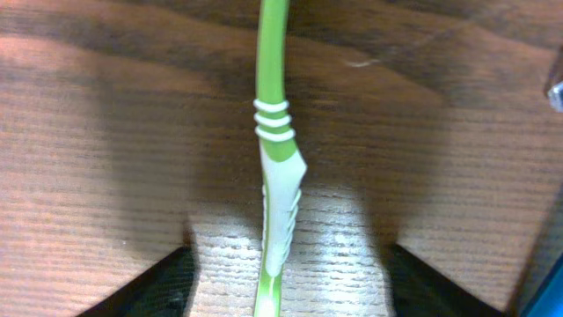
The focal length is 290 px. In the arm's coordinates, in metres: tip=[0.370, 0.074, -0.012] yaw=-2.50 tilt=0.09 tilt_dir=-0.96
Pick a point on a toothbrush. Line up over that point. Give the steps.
Toothbrush: pixel (284, 167)
Going straight down, the gripper lands at: (280, 260)
Error right in the picture ≈ 0.001 m
Error up in the picture ≈ 0.038 m
Picture right, in the arm's axes = (cos(yaw), sin(yaw)) = (cos(-2.50), sin(-2.50)) = (-0.801, -0.598)
Picture up, in the arm's axes = (-sin(yaw), cos(yaw)) = (0.598, -0.801)
Move = error right · picture right + error up · picture up = 0.001 · (-0.801, -0.598) + 0.038 · (0.598, -0.801) = (0.022, -0.031) m
New position = tip + move = (0.370, 0.074) + (0.022, -0.031) = (0.392, 0.043) m
Distance to move = √(0.022² + (-0.031)²) = 0.038 m
Lined up before moving (within 0.02 m)? 0.038 ≥ 0.02, so no
